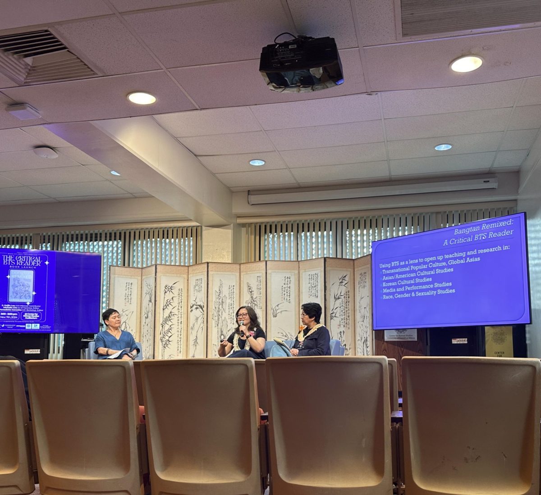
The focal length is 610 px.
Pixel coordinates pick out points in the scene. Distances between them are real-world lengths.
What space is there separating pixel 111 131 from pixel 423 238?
327cm

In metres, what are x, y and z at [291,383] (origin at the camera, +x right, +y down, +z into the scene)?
(0.08, 0.55, 2.46)

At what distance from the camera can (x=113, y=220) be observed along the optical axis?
9.41 metres

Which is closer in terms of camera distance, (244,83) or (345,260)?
(244,83)

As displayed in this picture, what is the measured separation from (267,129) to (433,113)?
5.67 ft

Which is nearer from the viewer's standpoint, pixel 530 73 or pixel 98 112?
pixel 530 73

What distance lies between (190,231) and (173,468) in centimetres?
695

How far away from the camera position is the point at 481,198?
817 cm

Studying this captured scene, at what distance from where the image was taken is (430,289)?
613cm

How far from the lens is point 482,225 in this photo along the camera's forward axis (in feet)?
18.7

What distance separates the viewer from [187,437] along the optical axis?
8.48 ft

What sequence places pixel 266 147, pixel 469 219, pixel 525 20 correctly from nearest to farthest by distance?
1. pixel 525 20
2. pixel 266 147
3. pixel 469 219

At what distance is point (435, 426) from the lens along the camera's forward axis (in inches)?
91.7

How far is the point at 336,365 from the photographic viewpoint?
7.81 feet

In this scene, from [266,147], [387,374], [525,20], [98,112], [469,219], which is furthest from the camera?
[469,219]

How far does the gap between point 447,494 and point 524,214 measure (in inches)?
140

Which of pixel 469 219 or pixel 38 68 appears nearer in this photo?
pixel 38 68

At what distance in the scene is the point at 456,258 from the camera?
5945mm

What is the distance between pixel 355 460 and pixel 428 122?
15.4 feet

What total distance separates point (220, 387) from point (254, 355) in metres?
3.58

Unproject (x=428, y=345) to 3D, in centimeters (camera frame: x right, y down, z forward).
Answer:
(160, 100, 615)

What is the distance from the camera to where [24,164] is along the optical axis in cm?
759

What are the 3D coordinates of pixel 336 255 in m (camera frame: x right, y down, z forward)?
(0.97, 0.11, 8.84)
